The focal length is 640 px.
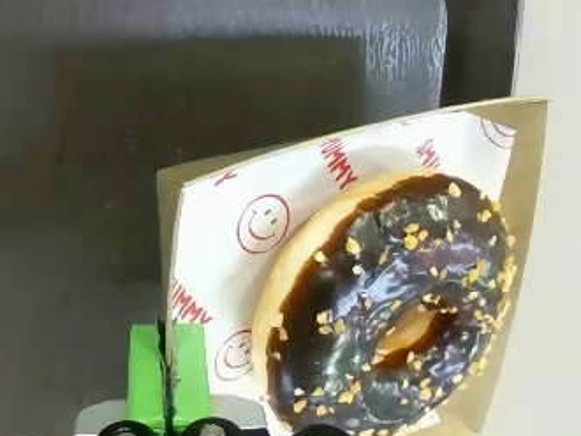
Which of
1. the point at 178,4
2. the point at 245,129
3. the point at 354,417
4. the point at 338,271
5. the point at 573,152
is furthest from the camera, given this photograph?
the point at 573,152

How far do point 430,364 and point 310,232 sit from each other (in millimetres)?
61

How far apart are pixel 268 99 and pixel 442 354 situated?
0.374ft

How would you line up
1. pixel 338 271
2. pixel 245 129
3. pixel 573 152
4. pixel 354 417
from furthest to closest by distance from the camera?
pixel 573 152 → pixel 245 129 → pixel 354 417 → pixel 338 271

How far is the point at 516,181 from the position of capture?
0.674 feet

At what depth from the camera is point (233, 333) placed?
0.164 m

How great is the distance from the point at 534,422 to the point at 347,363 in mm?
294

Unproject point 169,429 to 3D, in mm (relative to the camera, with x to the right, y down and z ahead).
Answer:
(-21, 39, 111)

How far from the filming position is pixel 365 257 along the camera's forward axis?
0.514ft

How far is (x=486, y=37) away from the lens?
0.244m

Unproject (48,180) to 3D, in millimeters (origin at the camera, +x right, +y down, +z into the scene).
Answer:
(-88, -13, 221)

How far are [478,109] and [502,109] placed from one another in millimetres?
11

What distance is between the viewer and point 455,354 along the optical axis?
0.616 feet

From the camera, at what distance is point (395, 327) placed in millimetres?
173

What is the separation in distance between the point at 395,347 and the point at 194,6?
5.25 inches

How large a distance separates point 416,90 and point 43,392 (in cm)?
20.3

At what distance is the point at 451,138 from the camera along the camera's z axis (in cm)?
18.3

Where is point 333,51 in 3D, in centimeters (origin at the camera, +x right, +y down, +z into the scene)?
(1.8, -6.3, 24.0)

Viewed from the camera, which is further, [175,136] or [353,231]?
[175,136]

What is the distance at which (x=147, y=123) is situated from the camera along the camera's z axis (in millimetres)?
226

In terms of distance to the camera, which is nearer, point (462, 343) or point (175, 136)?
point (462, 343)

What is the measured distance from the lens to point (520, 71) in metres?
0.281

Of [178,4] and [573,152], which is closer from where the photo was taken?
[178,4]
